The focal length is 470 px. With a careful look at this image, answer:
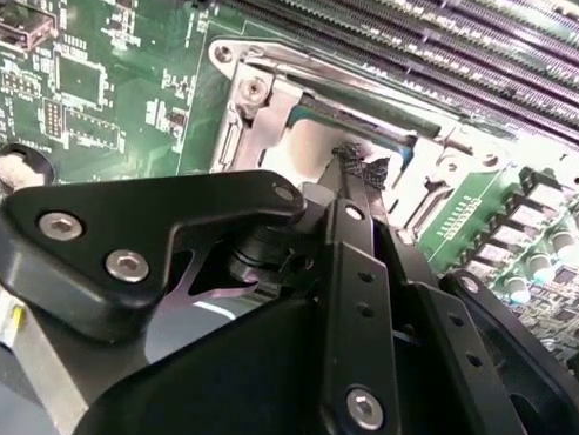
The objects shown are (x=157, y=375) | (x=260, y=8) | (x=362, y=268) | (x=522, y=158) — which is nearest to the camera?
(x=157, y=375)

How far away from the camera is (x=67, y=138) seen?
0.18 metres

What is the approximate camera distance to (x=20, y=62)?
0.16 meters

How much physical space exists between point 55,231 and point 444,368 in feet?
0.22

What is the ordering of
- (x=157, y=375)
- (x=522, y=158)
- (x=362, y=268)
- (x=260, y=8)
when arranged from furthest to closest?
(x=522, y=158) → (x=260, y=8) → (x=362, y=268) → (x=157, y=375)

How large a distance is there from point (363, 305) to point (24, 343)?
56 millimetres

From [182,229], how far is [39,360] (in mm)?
31

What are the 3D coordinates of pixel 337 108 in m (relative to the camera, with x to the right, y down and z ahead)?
(0.015, -0.034, 0.146)

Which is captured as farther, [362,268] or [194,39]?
[194,39]

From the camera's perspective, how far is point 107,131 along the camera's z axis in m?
0.17

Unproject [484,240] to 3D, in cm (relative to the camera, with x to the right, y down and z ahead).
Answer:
(7.4, 0.9, 17.3)

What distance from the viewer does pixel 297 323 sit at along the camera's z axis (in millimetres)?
82

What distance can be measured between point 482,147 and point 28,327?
13.6 cm

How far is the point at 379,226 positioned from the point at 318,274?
37 millimetres

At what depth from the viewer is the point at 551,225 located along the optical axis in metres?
0.17

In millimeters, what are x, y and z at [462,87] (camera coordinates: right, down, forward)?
(52, -39, 137)

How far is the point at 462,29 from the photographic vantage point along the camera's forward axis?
4.99 inches

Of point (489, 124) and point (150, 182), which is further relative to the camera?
point (489, 124)

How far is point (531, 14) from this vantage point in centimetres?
12.0

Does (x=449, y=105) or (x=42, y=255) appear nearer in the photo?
(x=42, y=255)

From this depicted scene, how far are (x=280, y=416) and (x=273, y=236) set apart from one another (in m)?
0.05

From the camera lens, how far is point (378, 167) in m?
0.15

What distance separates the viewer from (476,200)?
0.545 ft
